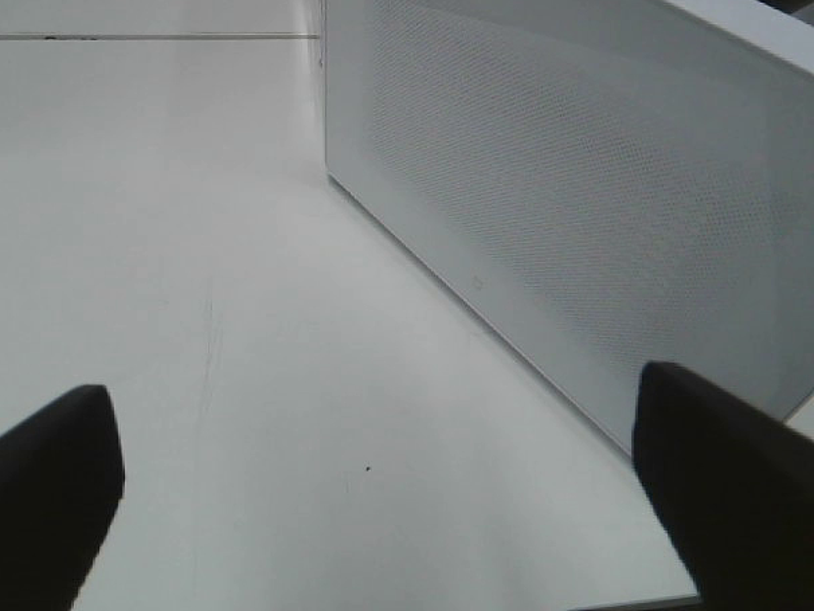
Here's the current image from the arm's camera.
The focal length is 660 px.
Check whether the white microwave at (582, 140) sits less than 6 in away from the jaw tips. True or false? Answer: false
